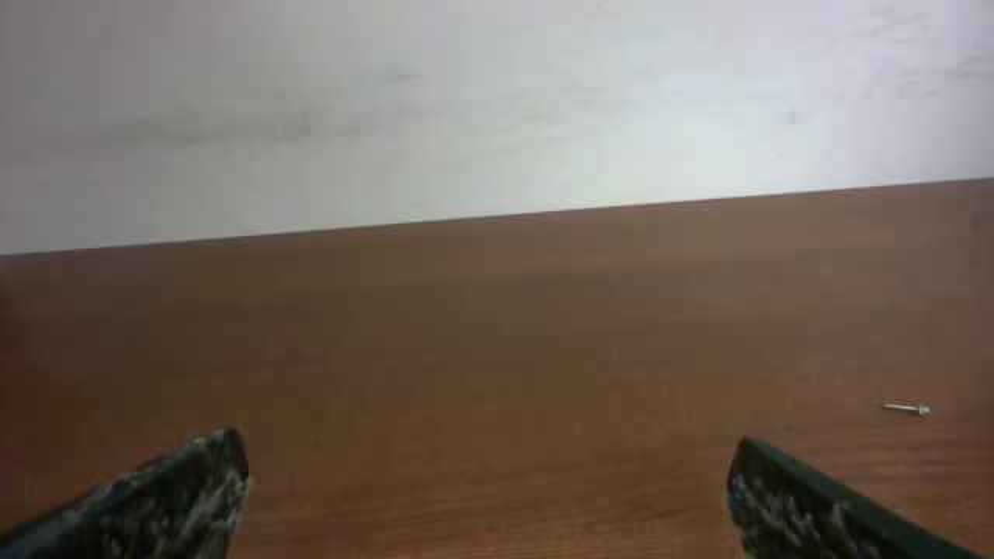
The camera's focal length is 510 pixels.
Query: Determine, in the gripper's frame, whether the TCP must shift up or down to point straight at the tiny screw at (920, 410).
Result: Shift down.
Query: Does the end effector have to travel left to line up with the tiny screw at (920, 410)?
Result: no
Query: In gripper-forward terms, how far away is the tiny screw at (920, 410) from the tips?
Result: Estimated 17.9 cm.
